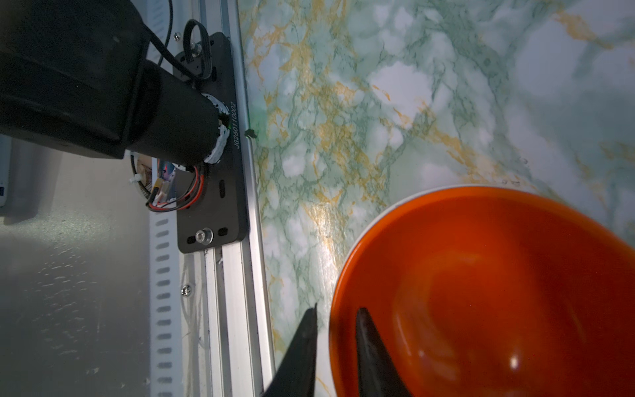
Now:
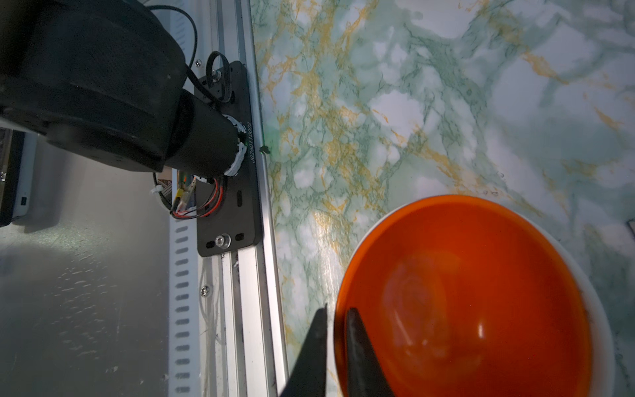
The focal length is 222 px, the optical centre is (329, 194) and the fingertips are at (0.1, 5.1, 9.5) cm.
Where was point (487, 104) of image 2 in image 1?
[508, 76]
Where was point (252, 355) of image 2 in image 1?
[237, 361]
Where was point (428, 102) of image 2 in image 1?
[437, 75]
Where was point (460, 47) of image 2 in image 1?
[477, 7]
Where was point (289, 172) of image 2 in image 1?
[277, 158]
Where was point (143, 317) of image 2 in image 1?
[123, 316]
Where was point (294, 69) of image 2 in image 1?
[283, 41]
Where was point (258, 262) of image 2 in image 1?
[243, 260]
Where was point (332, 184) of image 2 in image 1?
[325, 172]
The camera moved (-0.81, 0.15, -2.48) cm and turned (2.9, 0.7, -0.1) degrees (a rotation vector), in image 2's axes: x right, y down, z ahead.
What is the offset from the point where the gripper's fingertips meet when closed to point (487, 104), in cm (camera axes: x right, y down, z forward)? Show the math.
In image 1: (508, 76)
Lens distortion: small
Without the rotation = (508, 76) rotated by (-2.9, -0.7, 0.1) degrees = (499, 91)
Shift in y = 91 − 104 = -13 px
Pixels from centre = 91 − 194 = -103 px
Depth = (focal length × move down − pixels from centre × move ahead) ÷ shift = (222 × 0.15 − (-103) × (-2.48)) ÷ (-13) = (33.3 − 255.44) ÷ (-13) = -222.14 ÷ (-13) = 17.1 cm
Right of the camera ≈ 12.1 cm
Down from the camera ≈ -6.5 cm
Offset = (right, down, depth) − fingertips = (12.1, -6.5, 17.1) − (0.1, 5.1, 9.5) = (12.0, -11.6, 7.6) cm
Between the fingers? no
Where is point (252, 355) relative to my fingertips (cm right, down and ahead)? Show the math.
In image 1: (237, 361)
Lens distortion: small
Without the rotation = (237, 361) rotated by (-2.9, -0.7, 0.1) degrees = (230, 380)
Shift in y = 380 − 355 = 25 px
Pixels from centre = 380 − 194 = 186 px
Depth = (focal length × move down − pixels from centre × move ahead) ÷ shift = (222 × 0.15 − 186 × (-2.48)) ÷ 25 = (33.3 − (-461.28)) ÷ 25 = 494.58 ÷ 25 = 19.8 cm
Right of the camera ≈ -6.9 cm
Down from the camera ≈ 13.5 cm
Offset = (right, down, depth) − fingertips = (-6.9, 13.5, 19.8) − (0.1, 5.1, 9.5) = (-7.0, 8.4, 10.3) cm
Between the fingers? no
